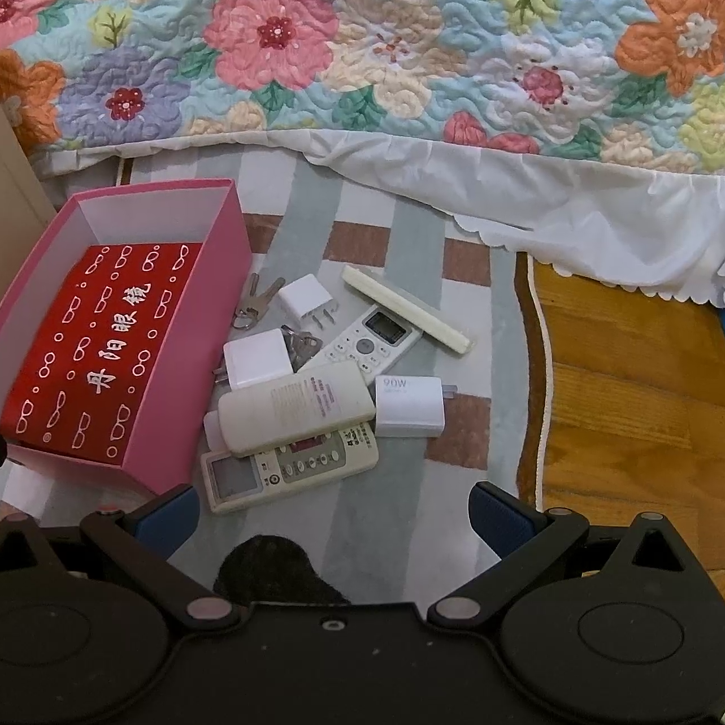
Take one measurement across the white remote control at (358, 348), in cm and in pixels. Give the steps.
Real size: about 5.1 cm
Edges: (343, 331), (380, 374)
Apparent size = sqrt((380 - 343)^2 + (374 - 331)^2) = 57 px
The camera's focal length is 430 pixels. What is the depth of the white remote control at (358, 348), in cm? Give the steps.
Distance from the camera = focal length * real size / apparent size = 430 * 5.1 / 57 = 38.5 cm
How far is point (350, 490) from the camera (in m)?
0.34
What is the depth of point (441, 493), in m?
0.34
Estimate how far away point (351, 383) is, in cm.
35.4
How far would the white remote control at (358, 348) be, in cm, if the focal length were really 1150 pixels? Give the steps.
Distance from the camera = focal length * real size / apparent size = 1150 * 5.1 / 57 = 102.9 cm
